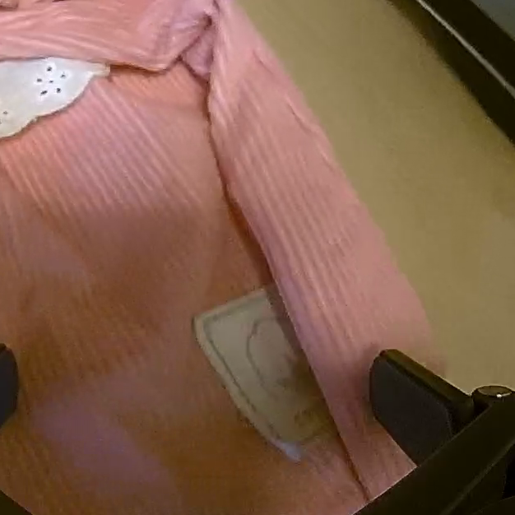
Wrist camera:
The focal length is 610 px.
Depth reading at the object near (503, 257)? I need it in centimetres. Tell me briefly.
Roughly 24.1 cm from the viewpoint.

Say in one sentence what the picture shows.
The picture shows a pink ribbed garment with a pale sewn-on patch lying on a tan surface, with black gripper fingers at the edges of the view.

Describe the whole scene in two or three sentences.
A pink ribbed garment with a sleeve folded down along its side lies on a plain tan surface. A pale patch with a stitched edge is partly covered by the sleeve, and a white scalloped piece with small eyelet holes shows near the top left. Black gripper fingers reach in from the lower edges of the view.

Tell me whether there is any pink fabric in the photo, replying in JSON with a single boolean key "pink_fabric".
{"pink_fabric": true}

